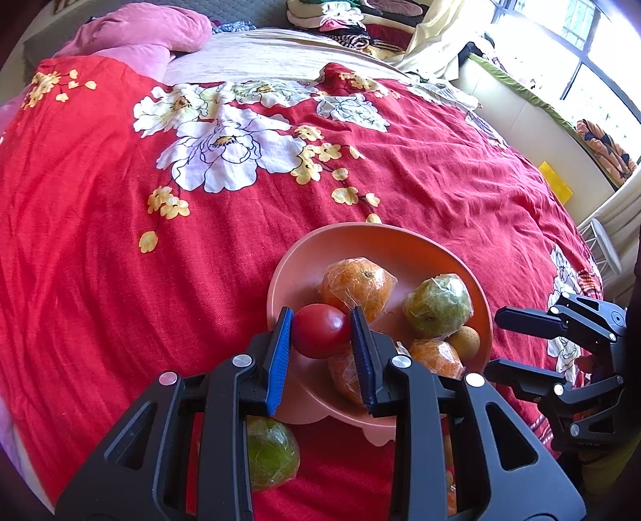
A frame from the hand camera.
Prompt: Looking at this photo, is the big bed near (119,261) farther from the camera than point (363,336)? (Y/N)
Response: Y.

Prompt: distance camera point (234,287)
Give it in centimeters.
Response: 14.2cm, roughly.

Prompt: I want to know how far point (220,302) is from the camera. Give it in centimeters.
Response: Roughly 13.4cm from the viewpoint.

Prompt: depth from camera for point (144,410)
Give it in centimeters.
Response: Close to 4.8cm.

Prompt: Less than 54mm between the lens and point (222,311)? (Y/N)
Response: N.

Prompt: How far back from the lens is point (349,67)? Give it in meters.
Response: It's roughly 0.545m from the lens.

